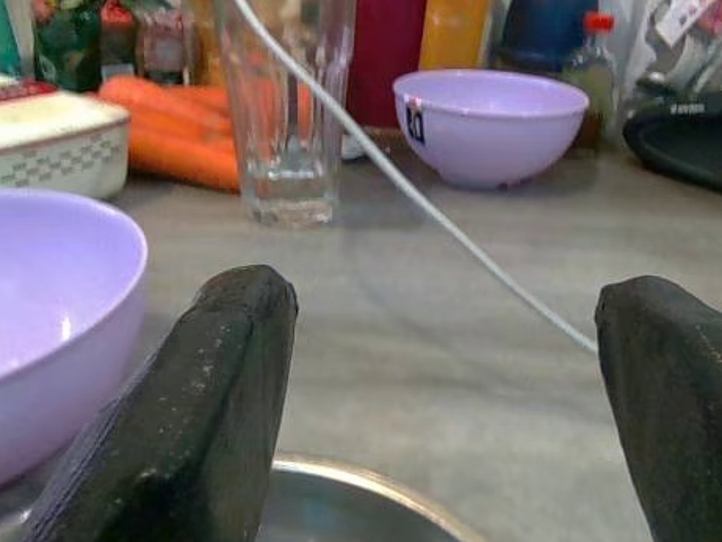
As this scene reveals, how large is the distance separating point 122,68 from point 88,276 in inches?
15.06

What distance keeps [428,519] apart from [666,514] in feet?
0.32

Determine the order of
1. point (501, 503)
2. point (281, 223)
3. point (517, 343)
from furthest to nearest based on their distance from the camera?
point (281, 223), point (517, 343), point (501, 503)

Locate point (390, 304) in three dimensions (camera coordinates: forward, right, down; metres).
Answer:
(0.320, 0.015, 0.017)

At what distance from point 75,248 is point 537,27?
42.0cm

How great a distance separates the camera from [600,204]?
44.4 centimetres

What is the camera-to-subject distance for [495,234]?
39.6 centimetres

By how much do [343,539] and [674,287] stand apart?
11.6 centimetres

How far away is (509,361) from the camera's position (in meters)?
0.28

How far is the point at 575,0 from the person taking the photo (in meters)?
0.51

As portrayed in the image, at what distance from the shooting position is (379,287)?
335mm

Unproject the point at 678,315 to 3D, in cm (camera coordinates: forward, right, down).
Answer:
(7.9, 4.0, 0.6)

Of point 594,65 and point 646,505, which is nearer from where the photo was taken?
point 646,505

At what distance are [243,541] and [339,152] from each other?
13.65 inches

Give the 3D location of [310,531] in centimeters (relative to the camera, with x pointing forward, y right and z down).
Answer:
(17.2, -1.3, 7.0)

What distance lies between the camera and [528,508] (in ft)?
0.66

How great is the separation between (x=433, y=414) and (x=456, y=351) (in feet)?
0.15

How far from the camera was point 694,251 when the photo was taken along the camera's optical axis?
37.7 centimetres

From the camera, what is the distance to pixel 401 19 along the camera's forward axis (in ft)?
1.79

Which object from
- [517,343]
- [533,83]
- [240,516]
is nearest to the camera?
[240,516]

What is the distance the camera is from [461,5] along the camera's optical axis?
0.53m

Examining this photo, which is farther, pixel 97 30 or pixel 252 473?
pixel 97 30

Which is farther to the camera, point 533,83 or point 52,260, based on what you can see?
point 533,83
